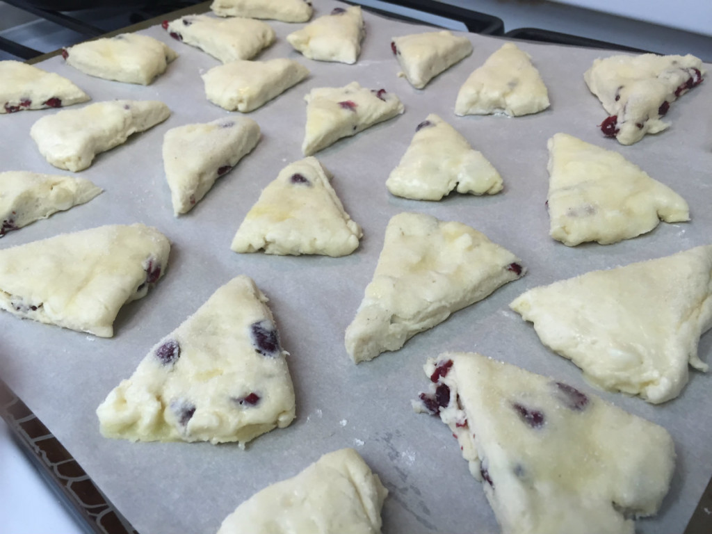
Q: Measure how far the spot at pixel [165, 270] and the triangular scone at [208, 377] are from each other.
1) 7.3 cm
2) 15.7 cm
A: 1) 7.3 cm
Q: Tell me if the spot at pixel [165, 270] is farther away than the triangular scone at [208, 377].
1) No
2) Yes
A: 2) Yes
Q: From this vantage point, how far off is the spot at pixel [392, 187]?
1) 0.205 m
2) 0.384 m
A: 2) 0.384 m
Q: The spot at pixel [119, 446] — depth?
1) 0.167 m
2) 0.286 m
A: 2) 0.286 m
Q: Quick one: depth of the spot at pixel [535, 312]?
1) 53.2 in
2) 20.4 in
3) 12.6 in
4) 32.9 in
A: 3) 12.6 in
